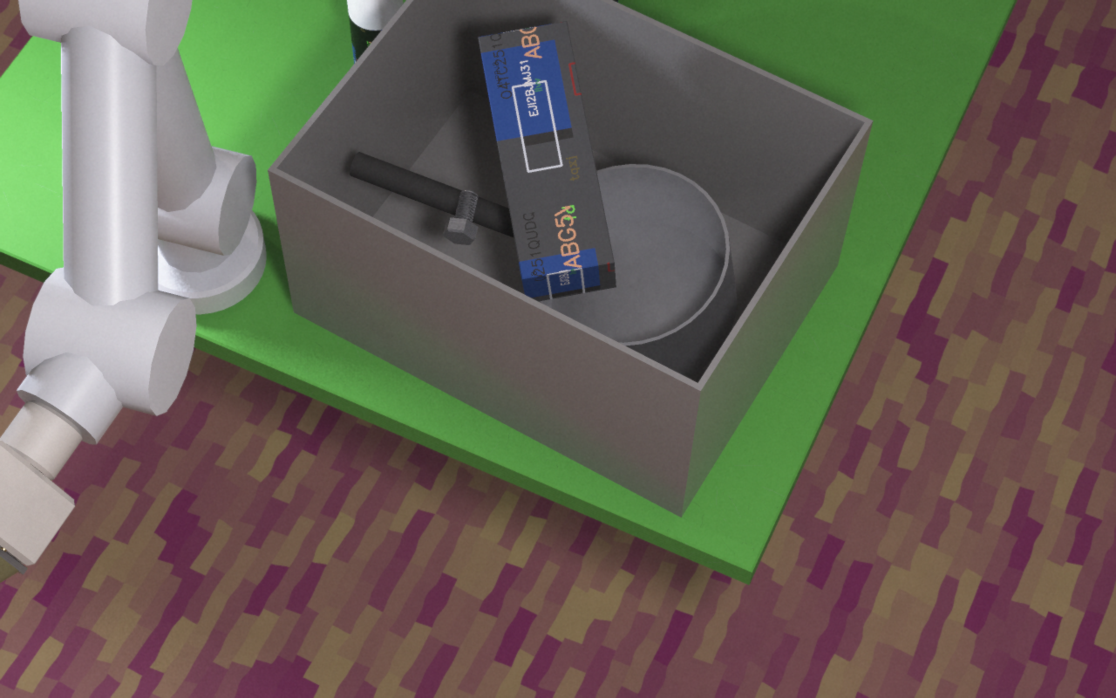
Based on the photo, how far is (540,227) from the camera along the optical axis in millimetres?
1633

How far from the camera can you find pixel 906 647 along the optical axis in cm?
243.0

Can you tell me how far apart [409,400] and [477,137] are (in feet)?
0.956

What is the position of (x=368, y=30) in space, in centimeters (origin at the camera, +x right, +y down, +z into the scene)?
(-17.6, -29.5, 188.5)

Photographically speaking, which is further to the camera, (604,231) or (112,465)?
(112,465)

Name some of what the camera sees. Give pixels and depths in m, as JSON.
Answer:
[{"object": "bolt", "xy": [463, 220], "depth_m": 1.686}]

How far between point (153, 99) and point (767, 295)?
501 mm

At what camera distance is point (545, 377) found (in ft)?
5.493

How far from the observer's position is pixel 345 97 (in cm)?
171.2

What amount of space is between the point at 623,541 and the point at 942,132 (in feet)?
2.481

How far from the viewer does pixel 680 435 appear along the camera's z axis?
1627mm

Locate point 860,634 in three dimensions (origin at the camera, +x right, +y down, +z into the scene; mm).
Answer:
(363, 342, 2438)

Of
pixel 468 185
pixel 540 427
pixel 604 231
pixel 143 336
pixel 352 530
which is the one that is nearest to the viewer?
pixel 143 336

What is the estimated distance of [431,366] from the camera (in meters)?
1.776

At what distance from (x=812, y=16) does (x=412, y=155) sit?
433mm

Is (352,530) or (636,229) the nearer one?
(636,229)

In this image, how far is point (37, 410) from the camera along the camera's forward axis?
1467mm

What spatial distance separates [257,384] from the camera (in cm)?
260.1
